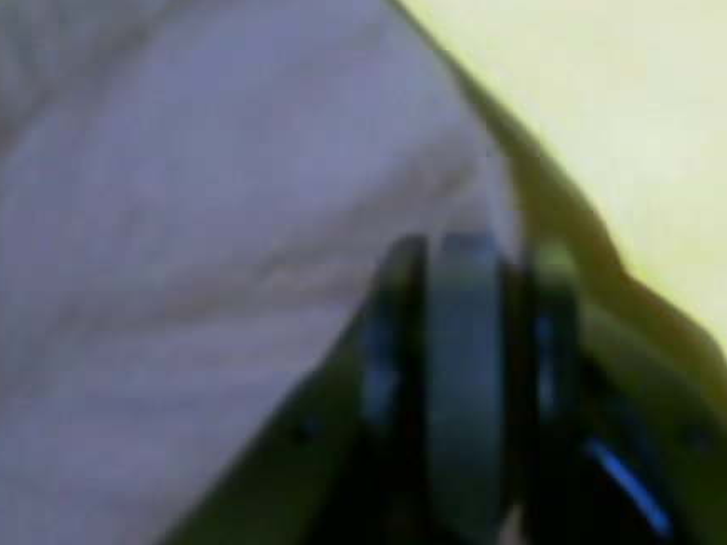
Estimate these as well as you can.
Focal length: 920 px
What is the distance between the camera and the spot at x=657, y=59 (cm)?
13.8 cm

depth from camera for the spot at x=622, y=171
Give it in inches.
5.4 in

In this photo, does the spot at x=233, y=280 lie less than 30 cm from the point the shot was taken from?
yes

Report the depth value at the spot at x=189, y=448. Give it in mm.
148 mm

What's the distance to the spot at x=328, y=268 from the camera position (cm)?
14.2 cm

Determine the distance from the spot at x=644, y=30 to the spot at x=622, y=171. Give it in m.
0.022 m

